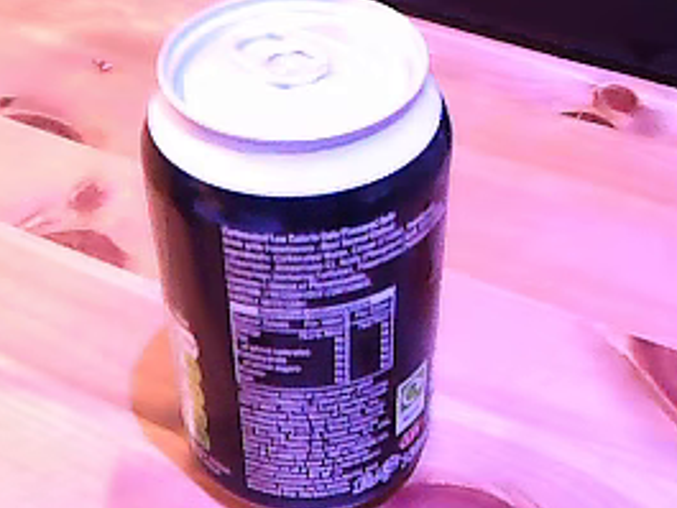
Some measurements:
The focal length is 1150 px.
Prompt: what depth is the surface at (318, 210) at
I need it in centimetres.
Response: 21.8 cm

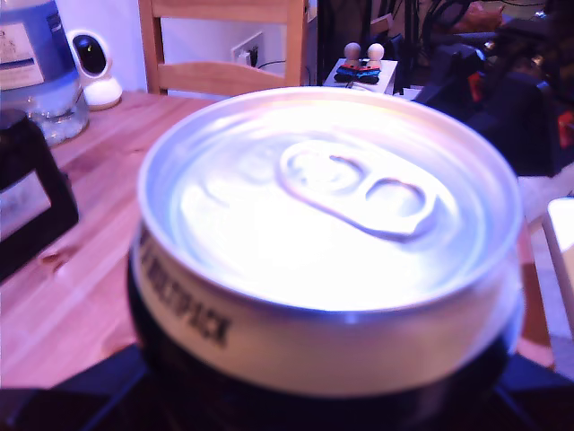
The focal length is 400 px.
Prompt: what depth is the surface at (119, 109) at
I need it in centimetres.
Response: 67.4 cm

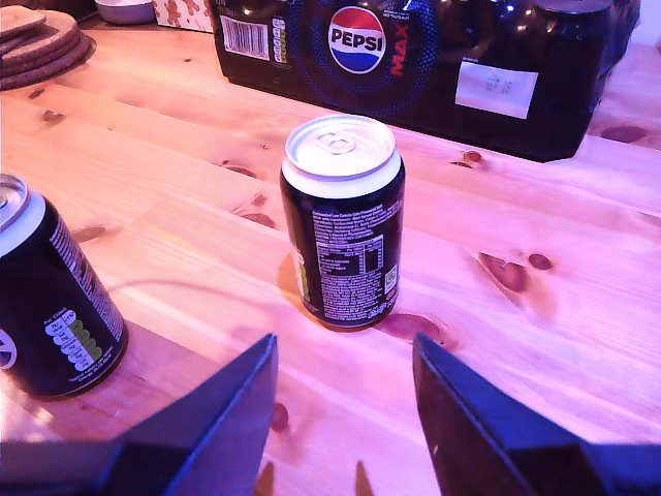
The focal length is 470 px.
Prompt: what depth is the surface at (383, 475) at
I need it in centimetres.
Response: 22.7 cm

